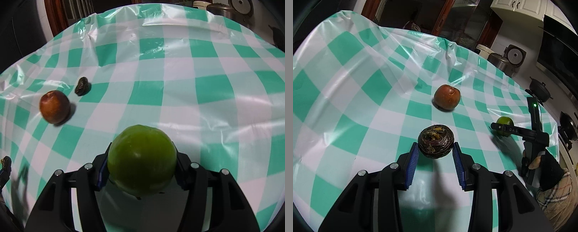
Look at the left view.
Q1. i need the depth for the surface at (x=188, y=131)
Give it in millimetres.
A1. Around 135 mm

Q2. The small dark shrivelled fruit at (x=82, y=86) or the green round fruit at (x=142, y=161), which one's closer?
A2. The green round fruit

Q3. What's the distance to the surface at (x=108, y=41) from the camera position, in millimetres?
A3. Around 214 mm

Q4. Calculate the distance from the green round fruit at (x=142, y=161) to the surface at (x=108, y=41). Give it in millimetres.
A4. Around 271 mm

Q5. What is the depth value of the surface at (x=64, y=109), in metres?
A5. Around 0.160 m

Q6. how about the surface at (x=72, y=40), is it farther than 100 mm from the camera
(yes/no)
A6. Yes

